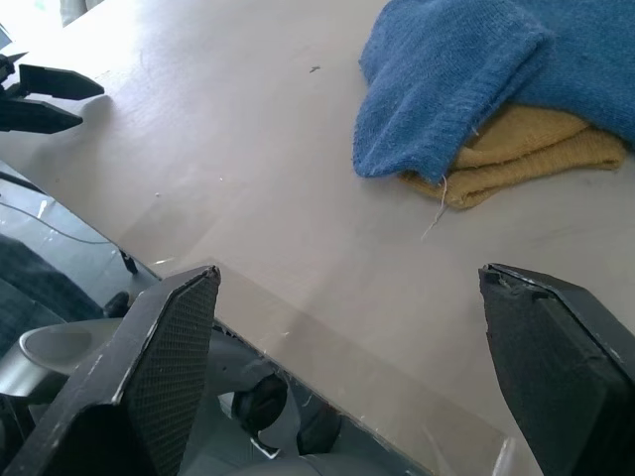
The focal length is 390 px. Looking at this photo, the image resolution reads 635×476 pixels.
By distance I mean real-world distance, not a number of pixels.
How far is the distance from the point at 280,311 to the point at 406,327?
2.21 inches

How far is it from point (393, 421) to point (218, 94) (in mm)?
260

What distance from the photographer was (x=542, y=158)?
0.160 metres

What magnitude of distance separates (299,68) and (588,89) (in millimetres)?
194

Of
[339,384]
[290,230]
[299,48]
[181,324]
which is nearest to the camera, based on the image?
[181,324]

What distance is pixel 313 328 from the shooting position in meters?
0.164

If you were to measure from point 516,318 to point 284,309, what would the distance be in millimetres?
110

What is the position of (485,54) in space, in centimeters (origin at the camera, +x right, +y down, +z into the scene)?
(6.7, -7.2, 15.1)

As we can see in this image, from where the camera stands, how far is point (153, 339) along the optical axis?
0.212 feet

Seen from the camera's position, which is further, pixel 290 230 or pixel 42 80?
pixel 42 80

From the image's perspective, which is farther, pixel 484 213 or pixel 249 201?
pixel 249 201

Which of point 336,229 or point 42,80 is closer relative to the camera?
point 336,229

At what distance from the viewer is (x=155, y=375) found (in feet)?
0.212

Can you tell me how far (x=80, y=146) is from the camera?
0.317 m

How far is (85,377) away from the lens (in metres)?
0.059

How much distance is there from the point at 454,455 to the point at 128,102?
0.348 metres

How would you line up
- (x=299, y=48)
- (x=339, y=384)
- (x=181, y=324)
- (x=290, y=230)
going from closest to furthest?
(x=181, y=324) < (x=339, y=384) < (x=290, y=230) < (x=299, y=48)

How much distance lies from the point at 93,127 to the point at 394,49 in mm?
262

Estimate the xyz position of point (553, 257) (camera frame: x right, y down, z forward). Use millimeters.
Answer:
(89, 7, 143)

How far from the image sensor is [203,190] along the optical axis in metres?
0.243

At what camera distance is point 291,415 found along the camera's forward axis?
24.25 inches

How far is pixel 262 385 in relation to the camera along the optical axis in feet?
1.793

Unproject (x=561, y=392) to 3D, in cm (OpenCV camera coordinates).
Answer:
(4.2, 2.6, 6.6)
